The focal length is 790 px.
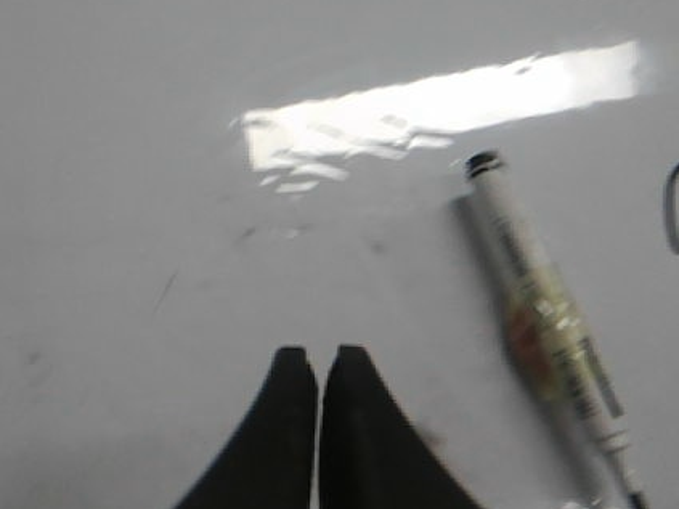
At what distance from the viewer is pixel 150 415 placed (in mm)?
285

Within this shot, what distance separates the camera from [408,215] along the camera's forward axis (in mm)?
314

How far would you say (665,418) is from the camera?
29.8 centimetres

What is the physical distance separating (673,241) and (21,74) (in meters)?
0.271

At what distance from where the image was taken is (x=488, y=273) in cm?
30.9

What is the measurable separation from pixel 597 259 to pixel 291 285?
0.395ft

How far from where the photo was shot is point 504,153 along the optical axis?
0.326 metres

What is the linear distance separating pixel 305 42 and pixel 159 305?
0.128 m

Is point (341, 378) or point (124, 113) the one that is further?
point (124, 113)

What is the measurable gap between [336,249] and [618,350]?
0.112 metres

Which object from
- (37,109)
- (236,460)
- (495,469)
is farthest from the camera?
(37,109)

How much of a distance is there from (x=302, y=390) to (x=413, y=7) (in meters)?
0.278

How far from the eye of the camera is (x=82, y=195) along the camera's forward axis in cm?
30.6

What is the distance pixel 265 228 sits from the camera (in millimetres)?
308

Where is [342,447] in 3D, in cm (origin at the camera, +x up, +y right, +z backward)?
(-2.1, 0.0, -8.9)

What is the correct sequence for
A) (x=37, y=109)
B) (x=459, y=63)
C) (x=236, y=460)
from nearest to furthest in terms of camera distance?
(x=236, y=460)
(x=37, y=109)
(x=459, y=63)

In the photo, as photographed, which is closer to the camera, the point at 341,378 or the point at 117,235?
the point at 341,378

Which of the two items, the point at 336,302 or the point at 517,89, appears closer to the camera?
the point at 336,302

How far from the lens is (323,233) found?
309mm

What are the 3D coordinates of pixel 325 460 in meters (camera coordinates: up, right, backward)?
(-0.025, -0.002, -0.100)

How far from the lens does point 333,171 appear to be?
0.317 m

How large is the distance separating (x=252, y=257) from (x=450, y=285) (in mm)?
76

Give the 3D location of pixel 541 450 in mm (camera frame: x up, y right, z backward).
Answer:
(-68, 71, -291)
